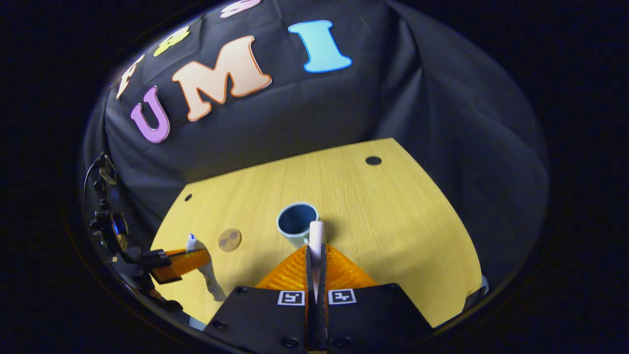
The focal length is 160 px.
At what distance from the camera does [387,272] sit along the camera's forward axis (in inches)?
8.70

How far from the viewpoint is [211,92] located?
0.392 m

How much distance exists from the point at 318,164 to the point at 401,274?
0.443 meters

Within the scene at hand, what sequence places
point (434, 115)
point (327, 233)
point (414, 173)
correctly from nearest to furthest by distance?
point (327, 233), point (414, 173), point (434, 115)

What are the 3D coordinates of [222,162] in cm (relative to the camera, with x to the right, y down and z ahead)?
(-40.5, -9.7, 60.7)

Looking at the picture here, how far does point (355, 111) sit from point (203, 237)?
0.724 meters

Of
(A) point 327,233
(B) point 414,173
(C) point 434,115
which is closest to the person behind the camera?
(A) point 327,233

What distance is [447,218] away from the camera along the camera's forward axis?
0.256m

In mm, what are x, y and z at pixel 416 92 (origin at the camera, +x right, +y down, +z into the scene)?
(414, -410, 438)

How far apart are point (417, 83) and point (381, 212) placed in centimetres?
59.6

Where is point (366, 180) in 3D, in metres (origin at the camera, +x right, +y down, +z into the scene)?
(0.144, -0.004, 0.426)

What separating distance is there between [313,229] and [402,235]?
0.235 m

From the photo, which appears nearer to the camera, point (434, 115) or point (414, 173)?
point (414, 173)

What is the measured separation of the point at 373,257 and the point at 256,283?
0.840 ft

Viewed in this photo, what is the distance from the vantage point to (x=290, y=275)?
0.089 meters

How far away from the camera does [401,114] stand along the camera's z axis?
1.703 feet

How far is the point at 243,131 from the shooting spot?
0.529 metres

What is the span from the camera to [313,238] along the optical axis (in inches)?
5.45

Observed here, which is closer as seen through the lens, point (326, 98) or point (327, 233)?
point (327, 233)

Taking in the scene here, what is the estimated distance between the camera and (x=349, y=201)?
0.382 metres

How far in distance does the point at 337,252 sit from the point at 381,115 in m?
0.603

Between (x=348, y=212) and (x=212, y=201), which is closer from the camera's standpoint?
(x=348, y=212)

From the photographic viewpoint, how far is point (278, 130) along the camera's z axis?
54.6cm
